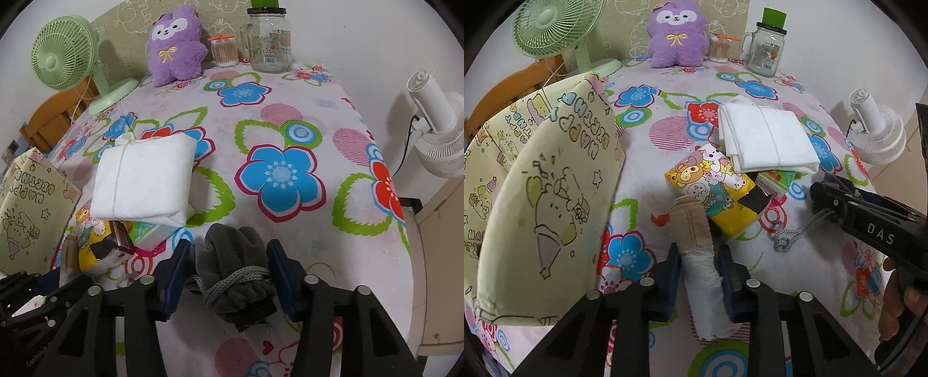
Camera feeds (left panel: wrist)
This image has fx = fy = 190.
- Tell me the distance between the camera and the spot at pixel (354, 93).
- Close to 40.6 cm.
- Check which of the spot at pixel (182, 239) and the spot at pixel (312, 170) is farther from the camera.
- The spot at pixel (312, 170) is further away.
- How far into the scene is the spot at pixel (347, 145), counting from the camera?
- Looks like 17.2 cm.
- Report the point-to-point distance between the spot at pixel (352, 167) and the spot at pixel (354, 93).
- I get 43.8 cm.
